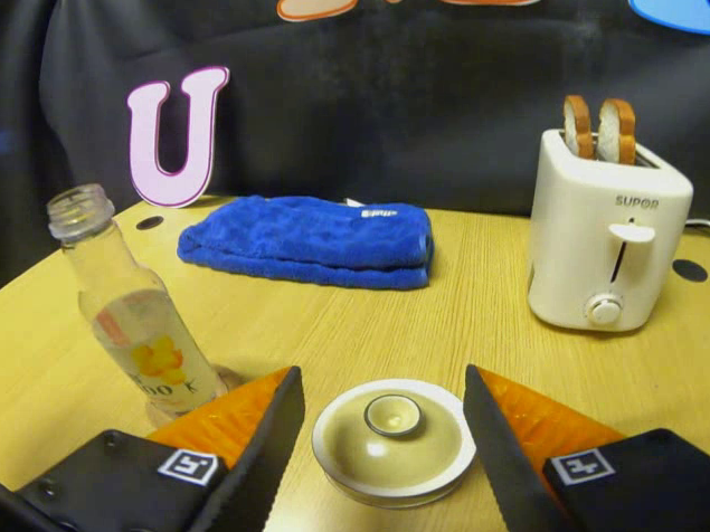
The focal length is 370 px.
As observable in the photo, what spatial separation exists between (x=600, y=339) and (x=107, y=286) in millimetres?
383

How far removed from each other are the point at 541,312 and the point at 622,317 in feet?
0.255

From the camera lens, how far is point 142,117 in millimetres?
600

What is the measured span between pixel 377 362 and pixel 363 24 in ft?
1.636

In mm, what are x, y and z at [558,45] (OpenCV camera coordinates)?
(266, -328, 336)

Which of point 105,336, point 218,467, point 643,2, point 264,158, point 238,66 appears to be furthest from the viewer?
point 264,158

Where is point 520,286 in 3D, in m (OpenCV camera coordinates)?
(0.182, 0.030, 0.371)

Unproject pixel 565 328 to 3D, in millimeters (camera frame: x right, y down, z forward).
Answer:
(197, 73, 299)

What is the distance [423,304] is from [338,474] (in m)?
0.235

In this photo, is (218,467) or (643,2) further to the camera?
(643,2)

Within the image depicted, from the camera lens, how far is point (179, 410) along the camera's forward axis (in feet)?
0.705

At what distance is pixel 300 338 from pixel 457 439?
200mm

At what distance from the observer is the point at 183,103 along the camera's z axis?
0.574 meters

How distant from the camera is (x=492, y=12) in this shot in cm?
34.2

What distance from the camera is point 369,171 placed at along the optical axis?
1.883ft

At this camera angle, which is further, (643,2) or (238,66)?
(238,66)

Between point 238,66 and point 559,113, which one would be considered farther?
point 238,66

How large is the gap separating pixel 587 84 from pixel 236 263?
54.2 cm

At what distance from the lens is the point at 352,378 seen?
28.6 centimetres

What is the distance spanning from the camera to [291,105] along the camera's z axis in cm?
53.6

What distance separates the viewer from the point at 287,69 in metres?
0.493

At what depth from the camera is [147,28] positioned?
19.23 inches

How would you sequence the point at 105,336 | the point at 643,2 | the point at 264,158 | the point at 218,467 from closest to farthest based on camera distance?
the point at 218,467, the point at 105,336, the point at 643,2, the point at 264,158
